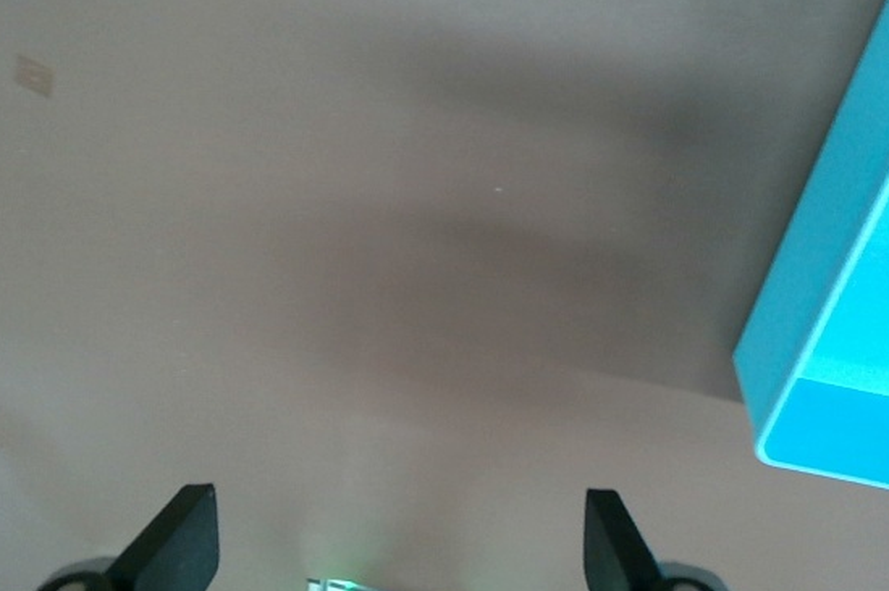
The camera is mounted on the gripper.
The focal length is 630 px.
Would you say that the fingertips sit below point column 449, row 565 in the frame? no
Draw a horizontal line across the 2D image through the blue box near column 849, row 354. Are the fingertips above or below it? below
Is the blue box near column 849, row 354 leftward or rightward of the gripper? right
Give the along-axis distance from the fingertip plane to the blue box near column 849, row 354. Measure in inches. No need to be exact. 12
